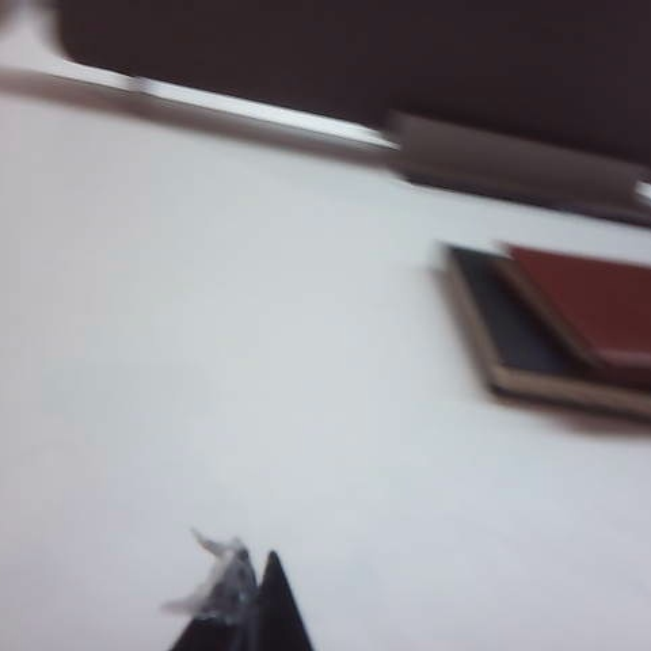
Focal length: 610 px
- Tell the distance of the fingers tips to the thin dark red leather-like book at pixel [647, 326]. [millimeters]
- It's 415 millimeters.
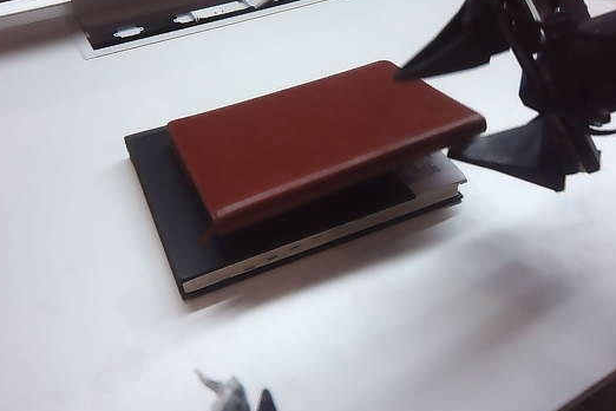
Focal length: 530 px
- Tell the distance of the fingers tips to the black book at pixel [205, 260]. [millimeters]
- It's 289 millimeters.
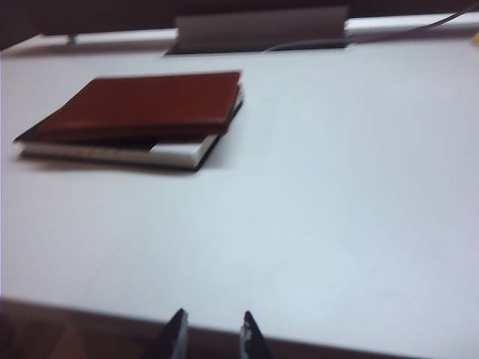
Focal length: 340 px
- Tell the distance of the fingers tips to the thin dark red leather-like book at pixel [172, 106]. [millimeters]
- It's 331 millimeters.
